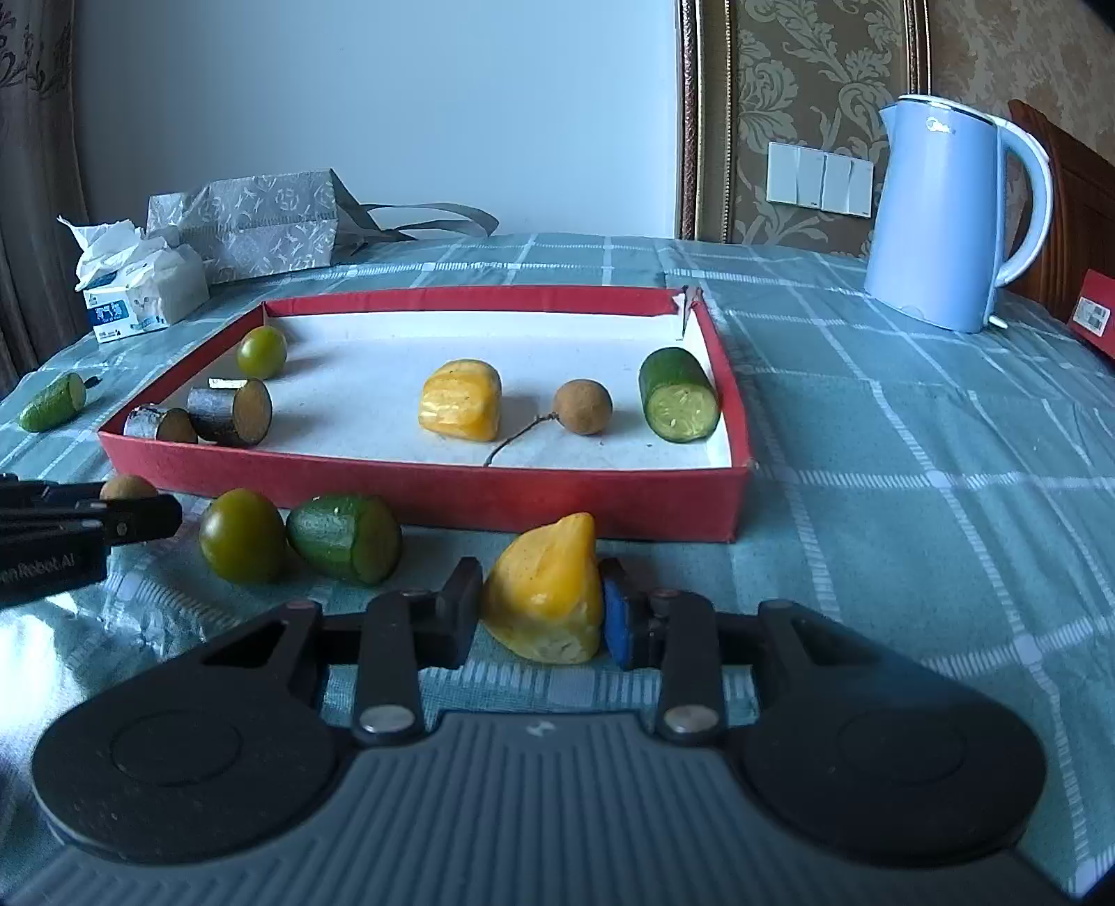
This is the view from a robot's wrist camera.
Query: To crop this photo so the green tomato at (261, 357) is cut out but the brown fruit at (582, 404) stays in, which side should be trimmed: left or right?
Options: right | left
Result: left
Query: If the blue kettle at (934, 265) were shoved to the left across the picture, would it head toward the middle or the edge?
Options: the edge | the middle
Result: the middle
Query: Which way would a fan aimed from the green tomato at (261, 357) at the blue kettle at (934, 265) push the air, left or right as seen by the camera?
Options: right | left
Result: right
Query: Towing the blue kettle at (934, 265) and the brown fruit at (582, 404) away from the lens together, is the blue kettle at (934, 265) the trailing one?
Options: yes | no
Result: no
